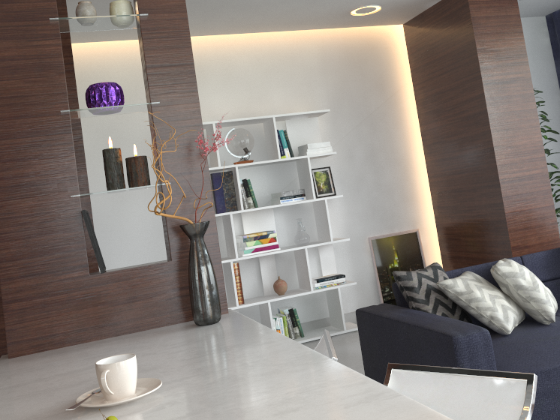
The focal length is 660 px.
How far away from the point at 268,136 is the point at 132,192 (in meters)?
1.17

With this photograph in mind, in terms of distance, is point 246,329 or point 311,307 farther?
point 311,307

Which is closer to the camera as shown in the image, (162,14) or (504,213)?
(162,14)

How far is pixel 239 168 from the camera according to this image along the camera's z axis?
545 cm

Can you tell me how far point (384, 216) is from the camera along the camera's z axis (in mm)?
5884

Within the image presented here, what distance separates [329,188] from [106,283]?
3548mm

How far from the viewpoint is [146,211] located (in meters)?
5.29

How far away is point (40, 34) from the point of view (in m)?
2.28

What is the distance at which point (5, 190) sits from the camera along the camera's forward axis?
2.24 metres

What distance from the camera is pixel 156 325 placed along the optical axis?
2.37 m

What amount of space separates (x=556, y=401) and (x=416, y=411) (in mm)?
1906

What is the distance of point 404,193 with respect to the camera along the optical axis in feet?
19.5

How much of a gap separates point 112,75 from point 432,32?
2.65 metres

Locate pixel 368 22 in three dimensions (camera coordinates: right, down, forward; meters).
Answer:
(0.78, -1.63, 5.64)

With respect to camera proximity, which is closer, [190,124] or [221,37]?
[190,124]

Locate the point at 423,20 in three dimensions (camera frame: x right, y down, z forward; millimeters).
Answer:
(1230, -1627, 5531)

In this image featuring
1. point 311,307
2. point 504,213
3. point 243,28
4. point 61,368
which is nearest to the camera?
point 61,368

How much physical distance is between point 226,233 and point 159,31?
310cm

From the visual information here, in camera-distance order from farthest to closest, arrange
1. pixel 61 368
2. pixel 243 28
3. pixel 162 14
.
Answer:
pixel 243 28 → pixel 162 14 → pixel 61 368

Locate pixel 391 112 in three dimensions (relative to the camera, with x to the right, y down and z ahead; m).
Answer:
(1.01, -0.88, 5.94)

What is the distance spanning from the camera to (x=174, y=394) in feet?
4.80

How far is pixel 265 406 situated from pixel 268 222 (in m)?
4.28

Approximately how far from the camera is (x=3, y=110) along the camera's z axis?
2.25m
